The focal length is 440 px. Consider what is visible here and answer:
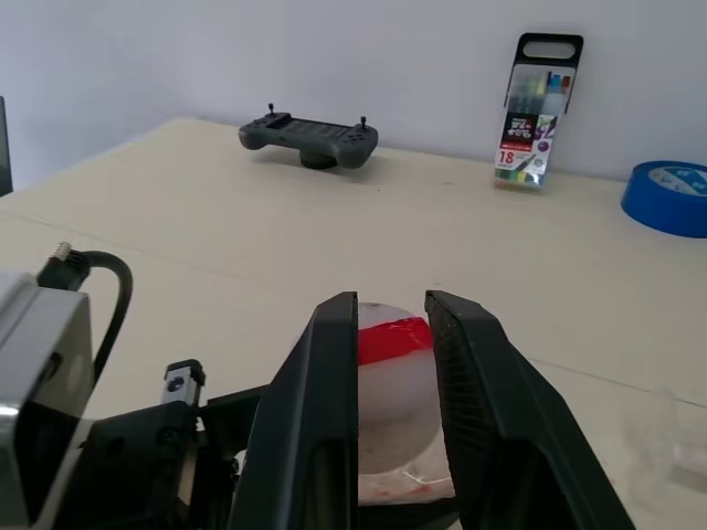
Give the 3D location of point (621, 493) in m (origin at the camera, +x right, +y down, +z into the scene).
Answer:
(0.161, 0.136, 0.258)

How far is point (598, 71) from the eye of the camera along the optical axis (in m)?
0.559

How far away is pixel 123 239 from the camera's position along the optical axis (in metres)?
0.513

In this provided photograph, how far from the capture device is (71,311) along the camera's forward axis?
0.105 m

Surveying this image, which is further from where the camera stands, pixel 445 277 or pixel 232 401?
pixel 445 277

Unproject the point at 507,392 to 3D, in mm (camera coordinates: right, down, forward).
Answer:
(23, 19, 63)

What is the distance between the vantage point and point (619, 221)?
0.527 meters

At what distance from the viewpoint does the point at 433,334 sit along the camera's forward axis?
87 millimetres

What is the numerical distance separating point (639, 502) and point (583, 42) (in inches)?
21.02

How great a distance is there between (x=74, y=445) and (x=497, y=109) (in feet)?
2.150

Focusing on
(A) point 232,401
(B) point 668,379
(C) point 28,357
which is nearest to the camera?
(C) point 28,357

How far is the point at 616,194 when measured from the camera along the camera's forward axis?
0.581 metres

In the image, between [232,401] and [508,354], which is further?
[232,401]

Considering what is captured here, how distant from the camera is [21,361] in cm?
9.2

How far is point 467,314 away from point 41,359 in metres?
0.091

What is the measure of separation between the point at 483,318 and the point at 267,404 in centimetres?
4.0

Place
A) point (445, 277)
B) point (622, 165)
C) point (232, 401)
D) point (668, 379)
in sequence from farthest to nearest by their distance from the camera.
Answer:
point (622, 165) → point (445, 277) → point (668, 379) → point (232, 401)

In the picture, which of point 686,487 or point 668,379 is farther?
point 668,379

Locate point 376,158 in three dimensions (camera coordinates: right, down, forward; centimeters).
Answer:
(4.0, -16.9, 68.7)

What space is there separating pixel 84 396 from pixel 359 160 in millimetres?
519

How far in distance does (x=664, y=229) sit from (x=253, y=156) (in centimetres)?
57.7

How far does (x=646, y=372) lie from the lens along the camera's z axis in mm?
333

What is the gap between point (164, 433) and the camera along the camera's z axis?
129 mm
